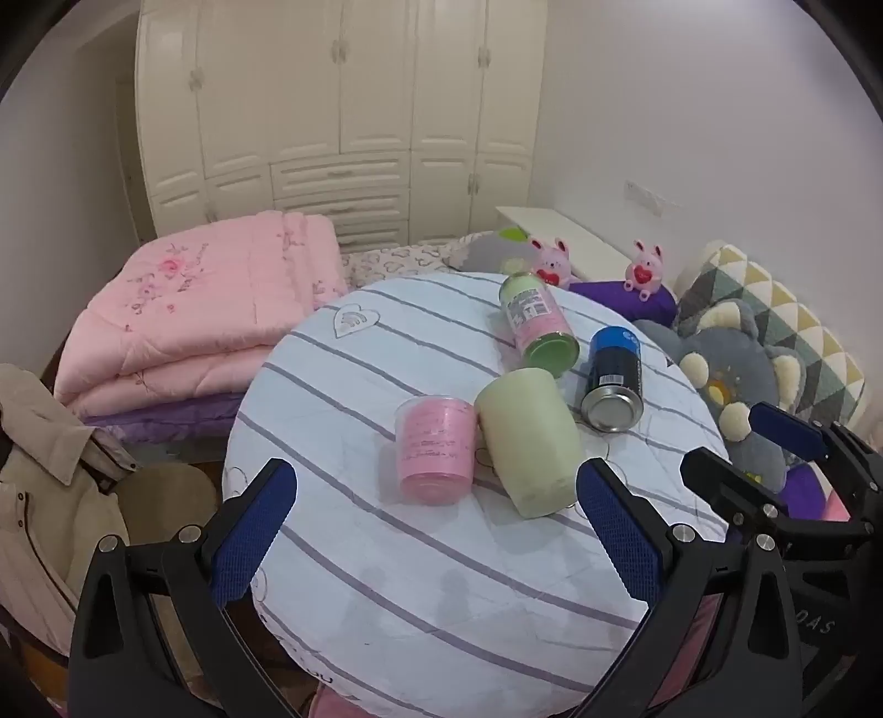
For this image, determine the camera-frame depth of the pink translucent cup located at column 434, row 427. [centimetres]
approximately 24.9 cm
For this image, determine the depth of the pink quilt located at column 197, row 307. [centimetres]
approximately 71.2 cm
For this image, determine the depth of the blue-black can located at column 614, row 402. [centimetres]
approximately 28.9 cm
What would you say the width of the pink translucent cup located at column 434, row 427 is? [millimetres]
approximately 58 mm
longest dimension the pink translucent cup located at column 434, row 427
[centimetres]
approximately 8.6 cm
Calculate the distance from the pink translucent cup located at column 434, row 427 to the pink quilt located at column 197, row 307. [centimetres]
approximately 78.5 cm
